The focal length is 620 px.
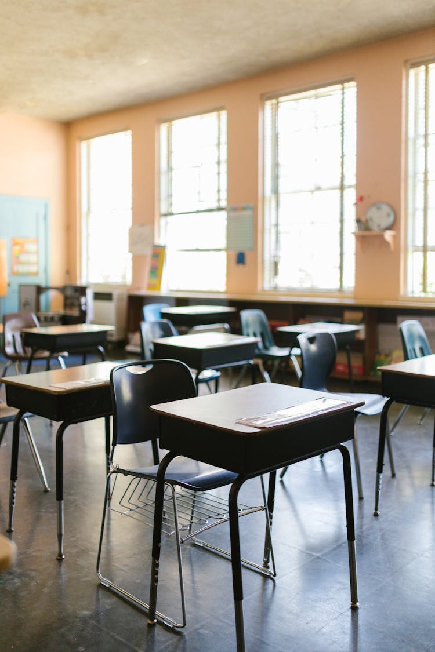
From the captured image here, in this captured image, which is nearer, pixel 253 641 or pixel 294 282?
pixel 253 641

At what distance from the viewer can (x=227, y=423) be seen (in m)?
2.04

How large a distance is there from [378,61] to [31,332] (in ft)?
15.1

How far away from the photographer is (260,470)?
2006mm

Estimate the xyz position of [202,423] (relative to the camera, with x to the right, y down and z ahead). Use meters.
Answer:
(-0.05, 0.32, 2.05)

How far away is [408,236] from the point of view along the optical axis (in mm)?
6641

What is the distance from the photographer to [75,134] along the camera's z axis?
10359 mm

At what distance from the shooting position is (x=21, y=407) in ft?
9.85

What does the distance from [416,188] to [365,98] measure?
1139 millimetres

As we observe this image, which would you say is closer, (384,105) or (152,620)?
(152,620)

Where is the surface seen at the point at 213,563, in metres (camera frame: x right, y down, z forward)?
(-0.02, 1.02, 2.69)

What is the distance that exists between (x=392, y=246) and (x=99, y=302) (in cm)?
466

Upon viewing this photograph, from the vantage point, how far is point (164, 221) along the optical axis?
9164mm

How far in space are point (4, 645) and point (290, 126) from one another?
6.68m

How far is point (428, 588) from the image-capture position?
8.04 ft

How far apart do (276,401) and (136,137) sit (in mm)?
7746

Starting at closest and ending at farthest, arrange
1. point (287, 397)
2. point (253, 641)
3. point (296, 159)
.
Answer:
point (253, 641), point (287, 397), point (296, 159)

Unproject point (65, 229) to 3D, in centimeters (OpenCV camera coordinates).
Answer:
(-259, -164, 1066)

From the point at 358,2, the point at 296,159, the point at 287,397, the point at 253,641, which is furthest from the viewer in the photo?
the point at 296,159

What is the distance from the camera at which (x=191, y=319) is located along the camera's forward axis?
6.87m

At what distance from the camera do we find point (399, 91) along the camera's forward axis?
6516mm

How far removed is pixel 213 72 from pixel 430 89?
2.67 meters

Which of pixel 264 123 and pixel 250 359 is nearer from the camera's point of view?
pixel 250 359
